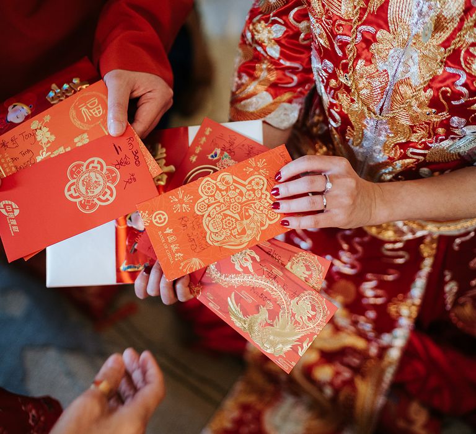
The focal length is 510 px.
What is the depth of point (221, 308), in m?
0.56
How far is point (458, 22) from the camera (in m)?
0.45
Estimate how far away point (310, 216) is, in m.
0.52
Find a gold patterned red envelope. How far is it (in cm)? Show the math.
Position in the image: (215, 214)
Opposite edges: (154, 250), (289, 160)
Span in the image = sqrt((289 - 154)^2 + (250 - 160)^2) = 162 px
Actual span: about 17.0 cm
Depth = focal length * actual span / span in the image = 510 * 17.0 / 162 = 53.5 cm
